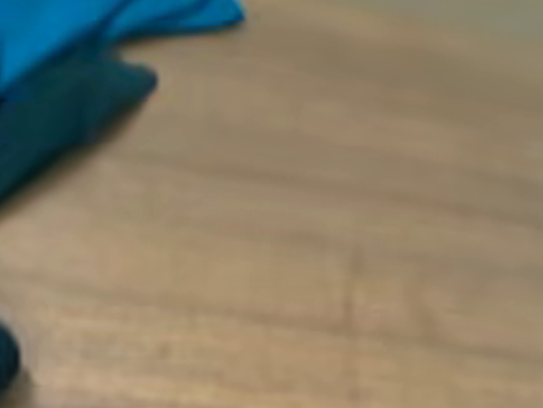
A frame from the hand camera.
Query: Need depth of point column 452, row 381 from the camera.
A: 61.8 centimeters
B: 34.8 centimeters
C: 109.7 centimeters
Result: B
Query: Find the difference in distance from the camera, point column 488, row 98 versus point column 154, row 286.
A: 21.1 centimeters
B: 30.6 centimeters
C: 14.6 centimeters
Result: A
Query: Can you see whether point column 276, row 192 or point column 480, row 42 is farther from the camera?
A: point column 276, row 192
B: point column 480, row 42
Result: B
